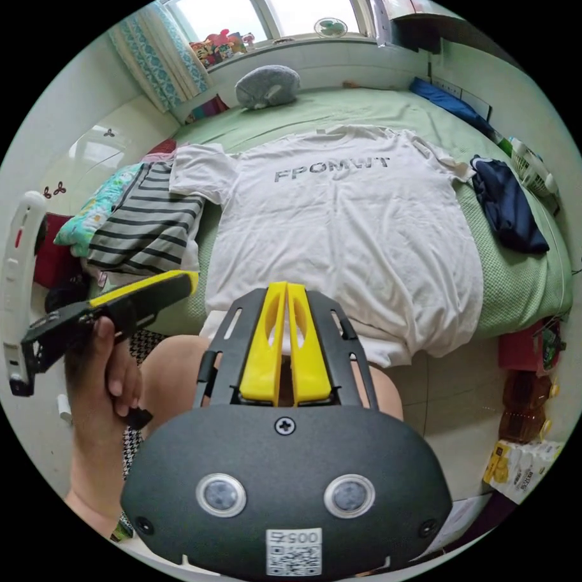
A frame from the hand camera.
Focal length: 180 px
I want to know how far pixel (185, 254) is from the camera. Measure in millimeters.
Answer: Its depth is about 386 mm.
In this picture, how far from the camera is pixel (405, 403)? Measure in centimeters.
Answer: That's 64.8 cm.
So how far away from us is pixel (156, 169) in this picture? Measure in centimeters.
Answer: About 40.3 cm.
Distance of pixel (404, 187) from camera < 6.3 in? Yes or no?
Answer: No
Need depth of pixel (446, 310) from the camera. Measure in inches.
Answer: It's roughly 10.1 in from the lens.
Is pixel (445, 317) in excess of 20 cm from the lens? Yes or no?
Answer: Yes
